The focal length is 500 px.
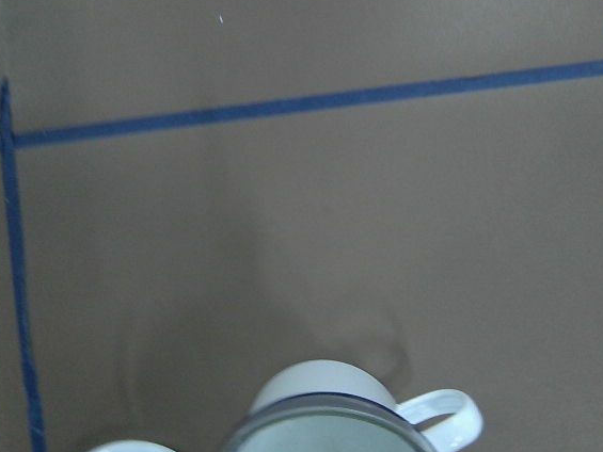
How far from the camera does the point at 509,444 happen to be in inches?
11.79

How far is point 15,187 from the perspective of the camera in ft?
1.053

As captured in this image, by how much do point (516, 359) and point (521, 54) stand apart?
0.189 metres

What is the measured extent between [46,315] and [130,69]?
166mm

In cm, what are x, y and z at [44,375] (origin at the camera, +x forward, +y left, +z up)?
(31.6, 16.3, -9.5)

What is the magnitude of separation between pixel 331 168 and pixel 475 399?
0.167 meters

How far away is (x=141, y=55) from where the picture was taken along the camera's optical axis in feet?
1.050

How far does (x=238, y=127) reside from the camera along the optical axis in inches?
12.41

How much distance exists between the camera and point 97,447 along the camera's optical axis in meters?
0.312

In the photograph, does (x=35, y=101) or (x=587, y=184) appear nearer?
(x=587, y=184)

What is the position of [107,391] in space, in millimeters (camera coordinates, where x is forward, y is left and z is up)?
(313, 122, -104)

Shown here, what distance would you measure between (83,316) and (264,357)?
0.118 m

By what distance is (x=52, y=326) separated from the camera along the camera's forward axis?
317mm

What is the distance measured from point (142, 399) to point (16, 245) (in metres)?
0.127

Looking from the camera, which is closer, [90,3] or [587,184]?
[587,184]

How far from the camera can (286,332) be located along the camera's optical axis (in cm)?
30.9

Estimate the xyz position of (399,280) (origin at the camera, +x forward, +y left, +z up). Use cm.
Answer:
(30.6, -6.1, -3.4)

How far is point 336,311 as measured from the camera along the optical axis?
30.8cm

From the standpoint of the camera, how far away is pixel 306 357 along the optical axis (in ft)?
1.009

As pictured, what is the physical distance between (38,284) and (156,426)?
11.7cm
